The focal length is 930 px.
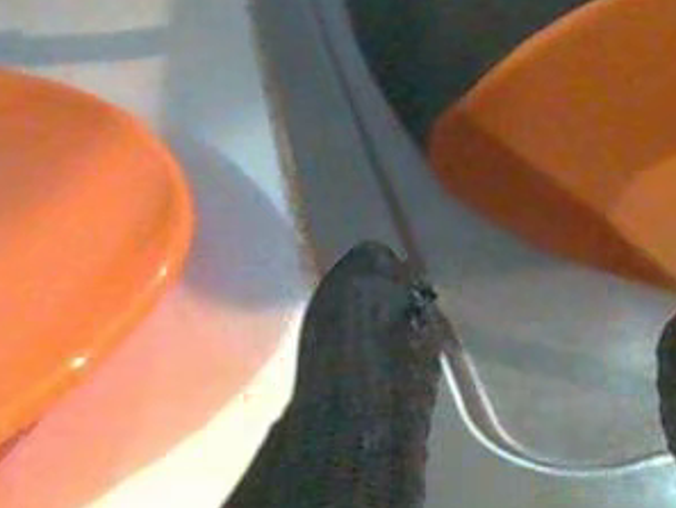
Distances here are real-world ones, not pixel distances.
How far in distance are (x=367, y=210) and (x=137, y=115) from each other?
4.13 inches

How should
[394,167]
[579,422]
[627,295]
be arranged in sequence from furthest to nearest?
[394,167] → [627,295] → [579,422]

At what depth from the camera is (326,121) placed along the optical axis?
0.878ft

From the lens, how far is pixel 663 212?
0.281 meters

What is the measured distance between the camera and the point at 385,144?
25.5 centimetres

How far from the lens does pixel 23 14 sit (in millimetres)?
386

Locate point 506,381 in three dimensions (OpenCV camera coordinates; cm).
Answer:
(3.1, 2.4, 16.2)

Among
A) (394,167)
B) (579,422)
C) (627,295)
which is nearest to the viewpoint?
(579,422)

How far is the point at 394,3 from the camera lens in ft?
1.365

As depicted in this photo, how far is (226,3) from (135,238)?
0.623 ft

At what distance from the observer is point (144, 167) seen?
0.746 feet

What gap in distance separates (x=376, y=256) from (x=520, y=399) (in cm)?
6.9

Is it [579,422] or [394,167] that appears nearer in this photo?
[579,422]

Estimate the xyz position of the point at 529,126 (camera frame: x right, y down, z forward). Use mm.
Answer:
(62, -40, 291)

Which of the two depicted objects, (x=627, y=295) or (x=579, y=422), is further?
(x=627, y=295)

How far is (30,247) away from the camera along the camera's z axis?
21.9 centimetres

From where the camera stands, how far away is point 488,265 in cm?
19.4

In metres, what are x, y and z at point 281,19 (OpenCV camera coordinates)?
(-0.020, -0.085, 0.345)

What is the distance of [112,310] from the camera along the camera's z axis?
18.3 centimetres

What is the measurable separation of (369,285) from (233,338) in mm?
105

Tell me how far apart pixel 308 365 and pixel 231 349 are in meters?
0.112

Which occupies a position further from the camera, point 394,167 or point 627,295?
point 394,167

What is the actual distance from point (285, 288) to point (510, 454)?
7.6 centimetres
